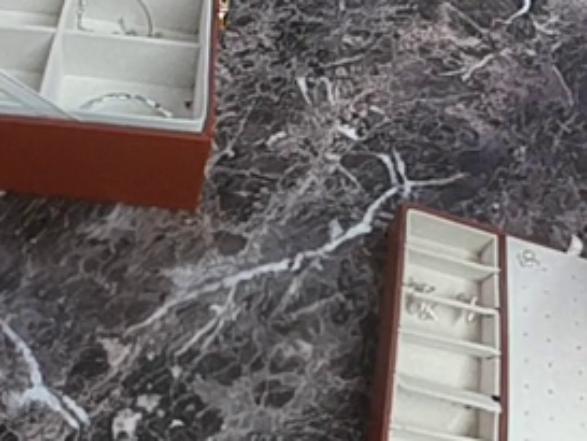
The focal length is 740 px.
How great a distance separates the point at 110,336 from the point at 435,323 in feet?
0.52

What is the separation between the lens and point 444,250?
399 mm

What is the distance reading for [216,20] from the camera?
39.1cm

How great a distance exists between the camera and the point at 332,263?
0.39 metres

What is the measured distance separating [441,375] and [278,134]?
0.563ft

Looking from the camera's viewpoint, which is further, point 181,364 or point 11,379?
point 181,364

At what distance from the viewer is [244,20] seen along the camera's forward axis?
1.596 ft

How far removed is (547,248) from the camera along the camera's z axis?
43.1 cm

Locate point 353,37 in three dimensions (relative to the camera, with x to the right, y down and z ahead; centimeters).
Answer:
(4.2, -12.7, 50.3)

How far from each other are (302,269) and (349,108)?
0.419 feet

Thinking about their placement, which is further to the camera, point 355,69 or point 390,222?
point 355,69

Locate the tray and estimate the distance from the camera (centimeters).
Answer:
(542, 381), 34.7 centimeters

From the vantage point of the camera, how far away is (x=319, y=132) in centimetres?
44.1

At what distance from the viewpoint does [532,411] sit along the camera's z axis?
1.102ft

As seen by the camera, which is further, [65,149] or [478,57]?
[478,57]

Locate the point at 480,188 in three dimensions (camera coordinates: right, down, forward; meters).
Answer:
(0.115, -0.021, 0.446)

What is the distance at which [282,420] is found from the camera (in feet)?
1.08

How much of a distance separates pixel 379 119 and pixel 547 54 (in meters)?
0.18
